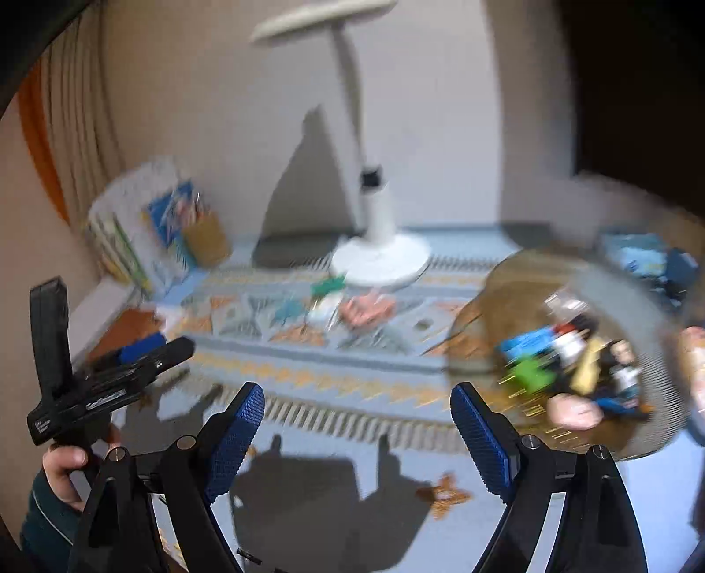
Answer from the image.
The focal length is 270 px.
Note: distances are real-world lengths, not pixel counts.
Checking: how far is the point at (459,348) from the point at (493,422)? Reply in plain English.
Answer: Close to 8.1 in.
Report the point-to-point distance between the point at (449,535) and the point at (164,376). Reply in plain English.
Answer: Roughly 15.8 in in a straight line.
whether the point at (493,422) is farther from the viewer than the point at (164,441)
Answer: nope
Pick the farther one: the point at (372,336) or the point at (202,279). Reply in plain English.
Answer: The point at (202,279) is more distant.
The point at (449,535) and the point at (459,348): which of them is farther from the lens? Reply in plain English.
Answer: The point at (459,348), I'd say.
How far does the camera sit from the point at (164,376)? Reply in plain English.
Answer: About 12.6 in.
